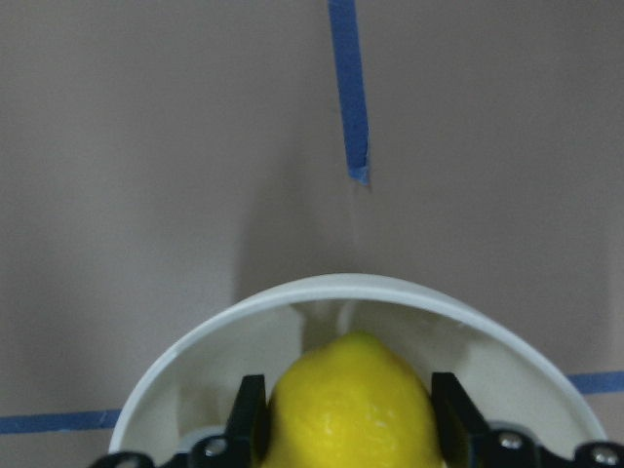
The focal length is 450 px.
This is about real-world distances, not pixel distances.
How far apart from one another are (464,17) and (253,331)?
149 mm

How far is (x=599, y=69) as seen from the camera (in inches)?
6.53

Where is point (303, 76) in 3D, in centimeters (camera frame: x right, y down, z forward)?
(-0.4, -6.2, 17.8)

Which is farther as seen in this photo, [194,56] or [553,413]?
[194,56]

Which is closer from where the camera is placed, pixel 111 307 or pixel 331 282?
pixel 331 282

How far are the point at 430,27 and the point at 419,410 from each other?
136 mm

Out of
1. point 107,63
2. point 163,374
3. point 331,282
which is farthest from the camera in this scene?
point 107,63

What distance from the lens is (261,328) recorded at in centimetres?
19.5

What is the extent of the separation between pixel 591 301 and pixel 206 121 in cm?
17.4

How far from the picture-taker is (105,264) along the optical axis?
205 mm

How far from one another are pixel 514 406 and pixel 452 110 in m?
0.117

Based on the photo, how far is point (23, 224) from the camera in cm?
20.5

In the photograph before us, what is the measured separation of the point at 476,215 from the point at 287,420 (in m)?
0.107

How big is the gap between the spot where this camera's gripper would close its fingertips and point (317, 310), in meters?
0.044

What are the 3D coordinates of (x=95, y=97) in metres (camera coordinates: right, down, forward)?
(-0.091, -0.057, 0.189)

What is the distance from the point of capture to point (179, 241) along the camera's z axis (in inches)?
7.83

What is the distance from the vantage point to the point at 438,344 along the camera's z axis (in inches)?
7.57

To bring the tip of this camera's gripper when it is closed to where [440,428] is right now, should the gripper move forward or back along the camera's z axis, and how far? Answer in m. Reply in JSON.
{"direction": "back", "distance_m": 0.018}

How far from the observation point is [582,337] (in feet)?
0.620

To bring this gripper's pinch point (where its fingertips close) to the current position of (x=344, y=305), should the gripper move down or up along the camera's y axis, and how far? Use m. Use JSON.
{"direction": "up", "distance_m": 0.027}

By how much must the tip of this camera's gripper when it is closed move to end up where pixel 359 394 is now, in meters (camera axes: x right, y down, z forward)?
(0.002, -0.009, -0.023)

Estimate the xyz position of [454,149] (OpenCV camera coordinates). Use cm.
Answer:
(5.5, -3.3, 17.8)

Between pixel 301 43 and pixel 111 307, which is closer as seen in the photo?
pixel 301 43

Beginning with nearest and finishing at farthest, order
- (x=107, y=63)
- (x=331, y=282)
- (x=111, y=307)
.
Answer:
(x=331, y=282) → (x=107, y=63) → (x=111, y=307)

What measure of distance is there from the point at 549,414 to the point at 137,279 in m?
0.175

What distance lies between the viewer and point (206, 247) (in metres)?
0.198

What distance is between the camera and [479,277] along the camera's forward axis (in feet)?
0.617
